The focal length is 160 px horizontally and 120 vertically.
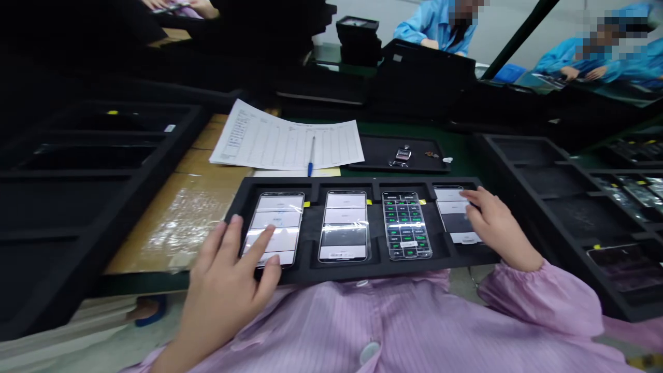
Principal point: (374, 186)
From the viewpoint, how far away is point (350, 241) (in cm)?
27.4

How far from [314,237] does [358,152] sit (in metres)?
0.247

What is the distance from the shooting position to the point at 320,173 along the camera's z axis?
0.355 meters

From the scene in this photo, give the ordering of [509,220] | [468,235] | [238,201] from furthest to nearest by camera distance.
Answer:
[468,235] → [238,201] → [509,220]

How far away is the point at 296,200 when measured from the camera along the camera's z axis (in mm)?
303

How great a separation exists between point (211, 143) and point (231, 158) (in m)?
0.093

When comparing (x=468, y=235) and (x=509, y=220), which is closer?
(x=509, y=220)

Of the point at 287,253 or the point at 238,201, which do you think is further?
the point at 238,201

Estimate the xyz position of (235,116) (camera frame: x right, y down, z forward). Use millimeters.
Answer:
(-300, -200, 355)

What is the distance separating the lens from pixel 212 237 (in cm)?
19.4

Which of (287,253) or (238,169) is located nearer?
(287,253)

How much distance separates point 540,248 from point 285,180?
51.3 centimetres

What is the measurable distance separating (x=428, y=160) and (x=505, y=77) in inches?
39.62

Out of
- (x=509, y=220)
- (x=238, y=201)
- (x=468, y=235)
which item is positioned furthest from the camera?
(x=468, y=235)

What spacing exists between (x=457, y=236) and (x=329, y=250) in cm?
23.3

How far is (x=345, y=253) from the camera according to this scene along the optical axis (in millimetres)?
264

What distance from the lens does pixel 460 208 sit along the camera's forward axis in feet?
1.116

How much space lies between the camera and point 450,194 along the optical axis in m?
0.356

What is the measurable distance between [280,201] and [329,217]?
0.099 metres

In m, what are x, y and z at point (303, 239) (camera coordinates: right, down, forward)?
(-0.118, 0.115, 0.273)

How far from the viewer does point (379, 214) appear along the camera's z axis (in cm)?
31.1

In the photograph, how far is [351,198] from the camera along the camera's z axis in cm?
32.0

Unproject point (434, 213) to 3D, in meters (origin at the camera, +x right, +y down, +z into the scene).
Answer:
(0.123, 0.073, 0.334)
